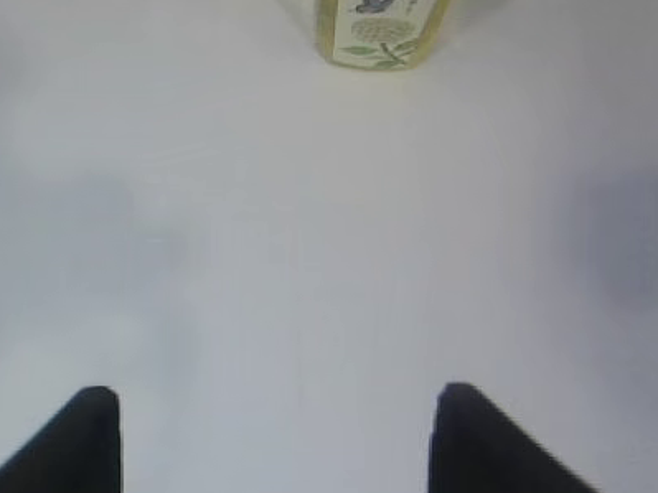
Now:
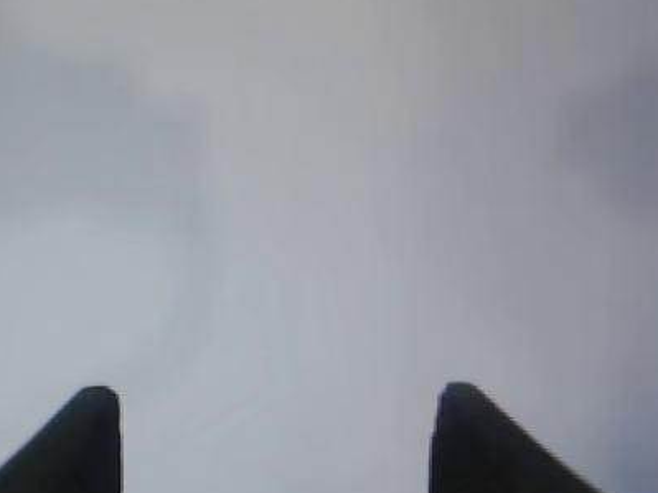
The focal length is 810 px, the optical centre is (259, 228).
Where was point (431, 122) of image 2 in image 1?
[417, 304]
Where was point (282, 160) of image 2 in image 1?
[277, 340]
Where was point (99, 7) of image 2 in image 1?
[107, 199]
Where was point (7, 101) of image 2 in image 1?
[17, 286]
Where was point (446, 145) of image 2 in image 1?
[432, 326]
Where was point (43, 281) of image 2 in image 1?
hidden
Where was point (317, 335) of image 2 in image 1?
out of view
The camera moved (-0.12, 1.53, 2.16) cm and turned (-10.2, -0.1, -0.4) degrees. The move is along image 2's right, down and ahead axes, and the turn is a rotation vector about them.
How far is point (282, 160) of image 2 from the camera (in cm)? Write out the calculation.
Match in image 1: (277, 340)
Lens distortion: small
Without the rotation = (277, 340) rotated by (10.2, 0.1, 0.4) degrees = (278, 195)
Disparity in y = 195 − 160 = 35 px
Pixels from centre = 195 − 228 = -33 px
Depth = (focal length × move down − pixels from centre × move ahead) ÷ disparity = (810 × 1.53 − (-33) × 2.16) ÷ 35 = (1239.3 − (-71.28)) ÷ 35 = 1310.58 ÷ 35 = 37.4 cm
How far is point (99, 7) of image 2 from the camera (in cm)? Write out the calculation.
Match in image 1: (107, 199)
Lens distortion: small
Without the rotation = (107, 199) rotated by (10.2, 0.1, 0.4) degrees = (106, 51)
Disparity in y = 51 − 7 = 44 px
Pixels from centre = 51 − 228 = -177 px
Depth = (focal length × move down − pixels from centre × move ahead) ÷ disparity = (810 × 1.53 − (-177) × 2.16) ÷ 44 = (1239.3 − (-382.32)) ÷ 44 = 1621.62 ÷ 44 = 36.9 cm
